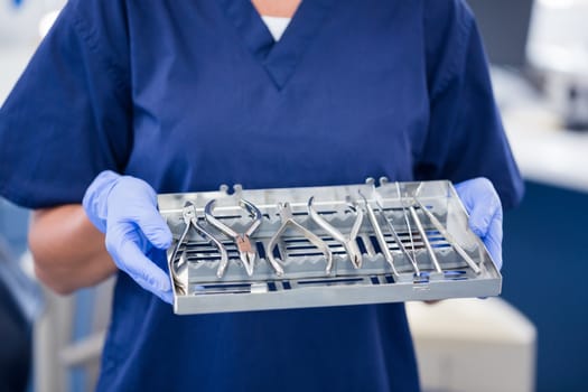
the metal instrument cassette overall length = 0.3 m
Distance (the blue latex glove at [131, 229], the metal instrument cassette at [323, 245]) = 0.2 m
